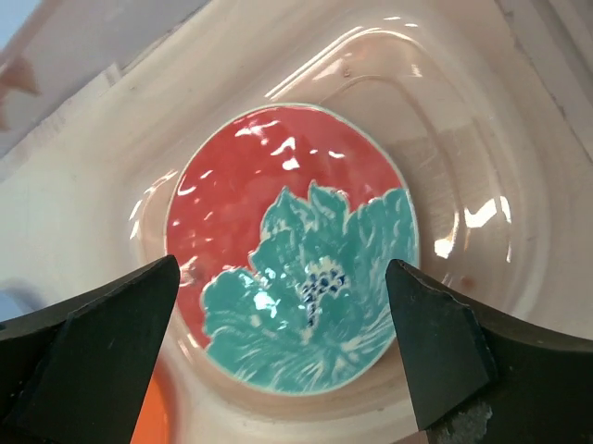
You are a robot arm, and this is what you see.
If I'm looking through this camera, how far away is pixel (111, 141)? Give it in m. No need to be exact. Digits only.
0.41
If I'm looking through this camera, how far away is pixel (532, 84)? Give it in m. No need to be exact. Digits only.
0.23
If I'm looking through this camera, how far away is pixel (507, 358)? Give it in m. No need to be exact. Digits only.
0.07
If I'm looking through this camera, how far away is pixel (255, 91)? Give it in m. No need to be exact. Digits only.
0.33
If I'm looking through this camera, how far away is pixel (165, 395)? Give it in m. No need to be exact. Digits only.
0.35
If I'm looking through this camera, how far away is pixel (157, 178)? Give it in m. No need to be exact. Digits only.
0.37
